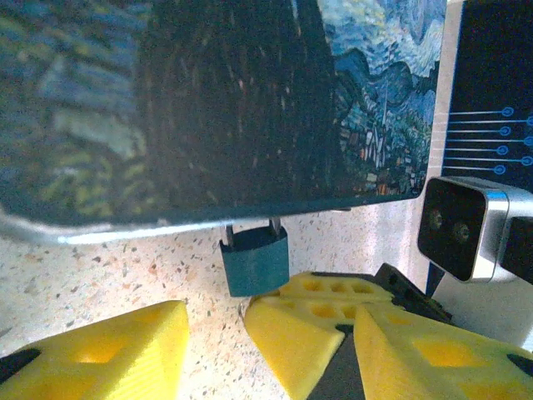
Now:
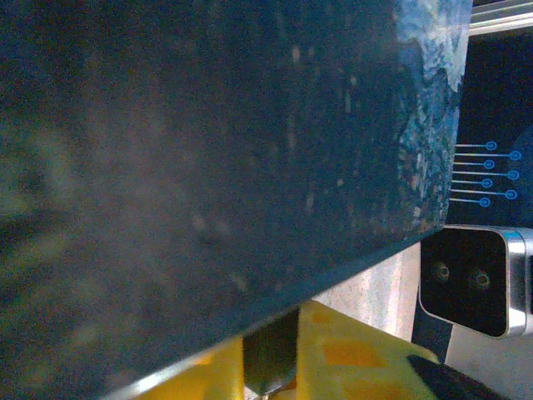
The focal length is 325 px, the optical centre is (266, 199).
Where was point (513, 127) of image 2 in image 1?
[531, 90]
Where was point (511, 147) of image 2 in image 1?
[529, 113]
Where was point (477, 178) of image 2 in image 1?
[492, 146]
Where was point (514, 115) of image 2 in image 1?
out of view
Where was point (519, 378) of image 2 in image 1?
[481, 318]
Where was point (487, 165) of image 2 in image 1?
[503, 132]
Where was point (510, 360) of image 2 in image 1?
[475, 304]
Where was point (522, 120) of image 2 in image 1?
out of view
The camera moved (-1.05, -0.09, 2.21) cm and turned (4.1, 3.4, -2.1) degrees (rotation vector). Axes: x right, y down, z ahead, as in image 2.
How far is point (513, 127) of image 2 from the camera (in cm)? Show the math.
Same point in image 1: (531, 90)
Lens distortion: small
With the camera's turn undone = (531, 90) rotated by (-4.1, -3.4, 2.1) degrees = (499, 128)
Shift in x = 499 - 513 = -14 px
Pixels from centre = 499 - 266 = 233 px
Depth = (focal length * move right - pixels from centre * move ahead) / shift = (325 * (-1.05) - 233 * 2.21) / (-14) = (-341.25 - 514.93) / (-14) = -856.18 / (-14) = 61.2 cm
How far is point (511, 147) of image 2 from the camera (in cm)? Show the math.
Same point in image 1: (529, 113)
Lens distortion: small
With the camera's turn undone = (529, 113) rotated by (-4.1, -3.4, 2.1) degrees = (497, 149)
Shift in x = 497 - 511 = -14 px
Pixels from centre = 497 - 266 = 231 px
Depth = (focal length * move right - pixels from centre * move ahead) / shift = (325 * (-1.05) - 231 * 2.21) / (-14) = (-341.25 - 510.51) / (-14) = -851.76 / (-14) = 60.8 cm
